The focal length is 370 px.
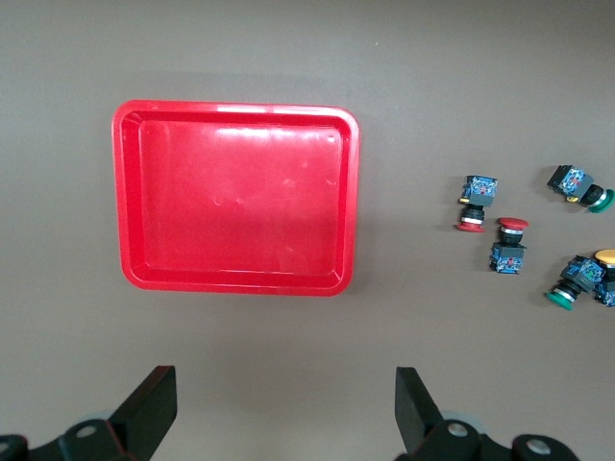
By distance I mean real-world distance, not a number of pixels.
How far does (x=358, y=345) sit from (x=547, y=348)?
0.302 meters

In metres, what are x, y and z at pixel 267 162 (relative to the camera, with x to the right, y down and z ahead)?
(-0.061, -0.102, 0.531)

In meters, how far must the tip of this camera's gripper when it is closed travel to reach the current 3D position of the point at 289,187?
0.397

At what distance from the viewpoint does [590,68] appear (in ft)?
1.665

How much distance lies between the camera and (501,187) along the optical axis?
541 mm

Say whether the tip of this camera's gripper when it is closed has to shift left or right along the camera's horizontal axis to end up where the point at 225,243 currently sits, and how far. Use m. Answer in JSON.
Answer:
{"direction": "left", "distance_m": 0.116}

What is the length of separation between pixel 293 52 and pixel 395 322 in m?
0.422

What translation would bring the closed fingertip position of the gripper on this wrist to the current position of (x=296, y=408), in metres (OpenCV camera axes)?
(-0.013, 0.225, 0.447)

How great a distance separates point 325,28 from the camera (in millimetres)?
497

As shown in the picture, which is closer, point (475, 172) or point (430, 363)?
point (475, 172)

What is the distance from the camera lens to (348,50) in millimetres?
503

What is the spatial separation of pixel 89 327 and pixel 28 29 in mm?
432

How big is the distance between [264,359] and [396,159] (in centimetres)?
36.9

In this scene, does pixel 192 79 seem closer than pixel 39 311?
Yes

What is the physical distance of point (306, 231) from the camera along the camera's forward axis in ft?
1.808

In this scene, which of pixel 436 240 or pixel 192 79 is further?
pixel 436 240

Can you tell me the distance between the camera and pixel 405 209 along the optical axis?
1.793 feet

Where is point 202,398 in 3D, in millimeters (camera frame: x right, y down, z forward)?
(-178, 269, 608)

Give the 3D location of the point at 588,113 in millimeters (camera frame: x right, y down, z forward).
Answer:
(391, -170, 519)

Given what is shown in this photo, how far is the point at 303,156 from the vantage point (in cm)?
52.9

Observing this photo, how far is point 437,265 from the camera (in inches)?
22.18

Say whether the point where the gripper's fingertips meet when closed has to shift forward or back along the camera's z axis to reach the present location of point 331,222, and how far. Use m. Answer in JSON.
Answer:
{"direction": "forward", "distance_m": 0.383}

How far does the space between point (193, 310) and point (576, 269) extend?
1.888 ft

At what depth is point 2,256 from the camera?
561 mm

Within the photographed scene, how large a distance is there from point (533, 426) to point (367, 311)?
352 mm
